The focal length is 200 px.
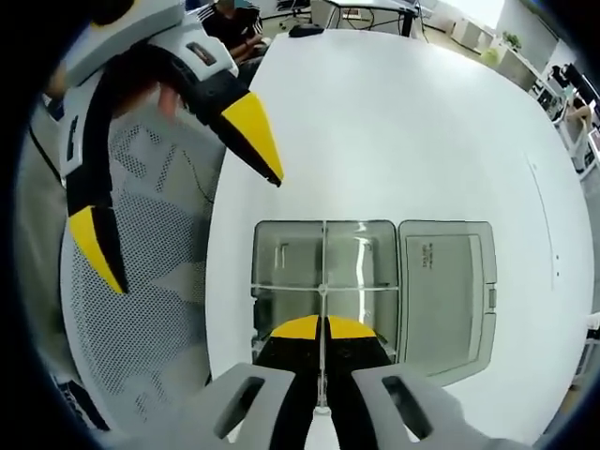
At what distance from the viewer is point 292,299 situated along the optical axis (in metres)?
0.186

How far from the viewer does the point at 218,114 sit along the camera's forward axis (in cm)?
7.2

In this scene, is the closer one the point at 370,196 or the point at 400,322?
the point at 400,322

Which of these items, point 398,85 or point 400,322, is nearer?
point 400,322

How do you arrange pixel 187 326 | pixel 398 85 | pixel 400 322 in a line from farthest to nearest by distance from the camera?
pixel 398 85
pixel 187 326
pixel 400 322

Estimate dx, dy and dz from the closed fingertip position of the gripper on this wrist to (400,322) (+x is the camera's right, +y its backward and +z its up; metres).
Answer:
(0.060, -0.013, -0.024)

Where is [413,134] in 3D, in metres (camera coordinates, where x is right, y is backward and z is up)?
(0.138, -0.231, 0.131)

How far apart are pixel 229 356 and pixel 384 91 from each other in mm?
441

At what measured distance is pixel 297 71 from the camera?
0.290 metres

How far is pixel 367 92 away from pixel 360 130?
0.098 meters

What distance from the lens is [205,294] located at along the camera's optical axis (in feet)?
0.641

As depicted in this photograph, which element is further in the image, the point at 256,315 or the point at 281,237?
the point at 281,237

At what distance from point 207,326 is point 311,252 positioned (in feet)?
0.503

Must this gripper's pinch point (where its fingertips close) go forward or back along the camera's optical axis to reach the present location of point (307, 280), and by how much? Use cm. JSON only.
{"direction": "forward", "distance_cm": 6.3}

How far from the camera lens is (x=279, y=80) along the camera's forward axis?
285 millimetres

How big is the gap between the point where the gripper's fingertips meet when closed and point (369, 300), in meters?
0.070

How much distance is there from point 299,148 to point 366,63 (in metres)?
0.272

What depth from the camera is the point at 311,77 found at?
0.918ft

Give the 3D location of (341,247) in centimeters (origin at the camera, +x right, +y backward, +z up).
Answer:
(2.6, -19.6, -1.9)

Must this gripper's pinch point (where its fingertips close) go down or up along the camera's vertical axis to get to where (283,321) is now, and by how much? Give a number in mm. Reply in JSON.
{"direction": "down", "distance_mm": 38}

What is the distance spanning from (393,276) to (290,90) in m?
0.315

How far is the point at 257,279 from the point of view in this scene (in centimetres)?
15.2

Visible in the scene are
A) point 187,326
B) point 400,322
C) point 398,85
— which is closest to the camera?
point 400,322

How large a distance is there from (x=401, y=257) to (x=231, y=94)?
0.168 m

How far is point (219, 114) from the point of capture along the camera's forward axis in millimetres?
72

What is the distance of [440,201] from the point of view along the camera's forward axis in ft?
0.666

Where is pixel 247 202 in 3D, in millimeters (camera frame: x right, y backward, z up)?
(-80, -220, 29)
